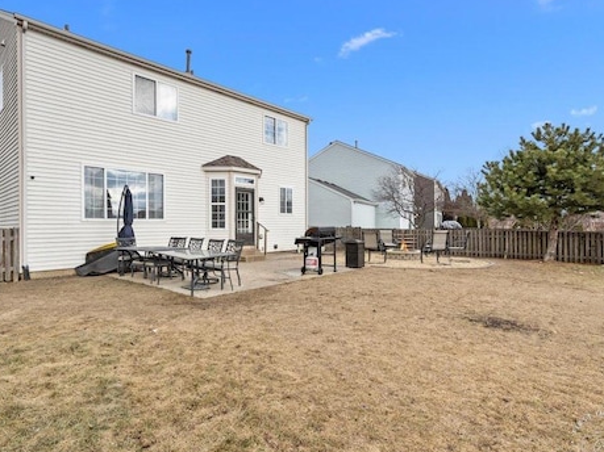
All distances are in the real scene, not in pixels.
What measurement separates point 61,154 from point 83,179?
0.88 metres

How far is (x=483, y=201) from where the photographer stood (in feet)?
53.0

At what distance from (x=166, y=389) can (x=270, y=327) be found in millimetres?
2148

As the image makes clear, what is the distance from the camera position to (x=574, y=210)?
1487 cm

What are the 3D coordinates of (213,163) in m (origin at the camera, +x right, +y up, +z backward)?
(-3.32, 2.33, -13.88)

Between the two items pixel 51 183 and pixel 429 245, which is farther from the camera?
pixel 429 245

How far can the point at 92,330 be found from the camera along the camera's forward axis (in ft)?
15.9

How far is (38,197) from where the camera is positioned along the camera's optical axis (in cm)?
932

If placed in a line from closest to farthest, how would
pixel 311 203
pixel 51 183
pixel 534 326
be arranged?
pixel 534 326, pixel 51 183, pixel 311 203

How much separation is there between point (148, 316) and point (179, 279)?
3.78m

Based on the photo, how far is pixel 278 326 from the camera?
539 cm

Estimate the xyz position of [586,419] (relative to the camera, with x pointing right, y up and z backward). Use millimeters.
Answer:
(2120, -1467, -3169)

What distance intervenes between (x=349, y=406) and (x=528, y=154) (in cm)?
1503

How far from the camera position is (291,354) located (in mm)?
4295

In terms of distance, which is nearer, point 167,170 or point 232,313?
point 232,313

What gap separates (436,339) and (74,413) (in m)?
4.14

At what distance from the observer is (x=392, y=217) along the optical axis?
30.2 meters

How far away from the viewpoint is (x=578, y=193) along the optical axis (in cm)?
1421

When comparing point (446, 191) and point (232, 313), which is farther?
point (446, 191)

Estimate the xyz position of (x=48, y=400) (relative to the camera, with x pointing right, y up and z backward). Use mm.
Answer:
(-2142, -1470, -2978)

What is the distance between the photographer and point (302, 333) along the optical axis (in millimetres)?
5143

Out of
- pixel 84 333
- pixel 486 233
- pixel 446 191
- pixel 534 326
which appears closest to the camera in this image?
pixel 84 333

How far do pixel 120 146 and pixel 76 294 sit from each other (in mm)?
5615
